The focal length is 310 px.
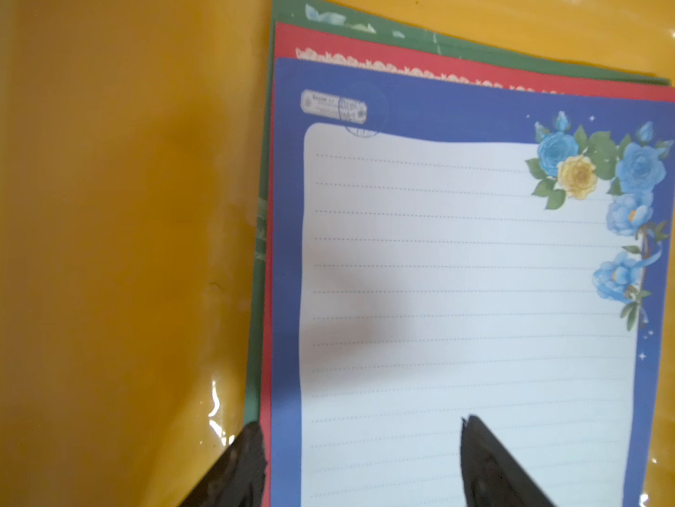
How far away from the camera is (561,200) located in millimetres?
122

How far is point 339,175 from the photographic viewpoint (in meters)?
0.114

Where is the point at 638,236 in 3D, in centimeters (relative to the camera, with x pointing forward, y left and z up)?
(12.5, -13.0, 0.7)

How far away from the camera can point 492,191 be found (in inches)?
4.70

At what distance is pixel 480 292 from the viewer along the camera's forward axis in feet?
0.401

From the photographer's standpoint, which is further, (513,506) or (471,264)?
(471,264)

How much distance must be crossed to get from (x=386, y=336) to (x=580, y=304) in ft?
0.281

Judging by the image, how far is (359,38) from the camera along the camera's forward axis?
111 millimetres

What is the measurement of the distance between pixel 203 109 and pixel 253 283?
0.057 meters

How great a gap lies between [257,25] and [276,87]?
19mm

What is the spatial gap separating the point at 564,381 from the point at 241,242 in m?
0.144

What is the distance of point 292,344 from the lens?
0.120 m

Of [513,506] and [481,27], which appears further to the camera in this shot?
[481,27]

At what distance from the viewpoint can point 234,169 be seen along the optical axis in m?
0.112

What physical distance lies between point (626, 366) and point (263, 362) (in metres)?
0.157

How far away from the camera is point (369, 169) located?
11.5 cm

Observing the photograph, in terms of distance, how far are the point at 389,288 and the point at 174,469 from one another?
0.319ft

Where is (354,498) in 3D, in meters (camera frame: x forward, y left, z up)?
(0.124, -0.007, -0.090)

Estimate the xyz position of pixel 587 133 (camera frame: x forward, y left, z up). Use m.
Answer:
(0.120, -0.102, 0.046)

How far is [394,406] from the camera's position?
12.3cm
